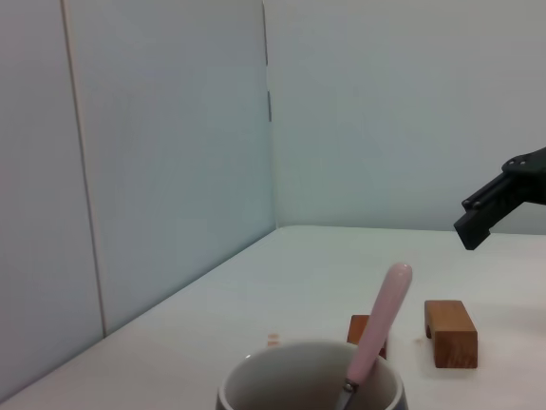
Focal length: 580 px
**What's the distance to the cup at (x=311, y=393) from the camera position in meters? A rough figure will do. Answer in JSON.**
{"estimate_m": 0.27}

**camera distance: the surface at (x=133, y=256) less than the surface at (x=232, y=380)? Answer in JSON.**
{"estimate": false}

**Which is nearer in depth, the surface at (x=274, y=283) or the surface at (x=423, y=68)? Answer in JSON.**
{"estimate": "surface at (x=274, y=283)"}

**Which one is less deep in the scene, the surface at (x=271, y=289) or the surface at (x=38, y=275)? Answer in JSON.**
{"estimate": "surface at (x=38, y=275)"}

**camera to the surface at (x=55, y=139) distance pls
Answer in meters. A rough figure will do. Answer in JSON.**
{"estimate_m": 0.46}

**how far the surface at (x=38, y=275) from the cup at (x=311, y=393)
Answer in meters. A rough figure will do. Answer in JSON.**
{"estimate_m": 0.27}

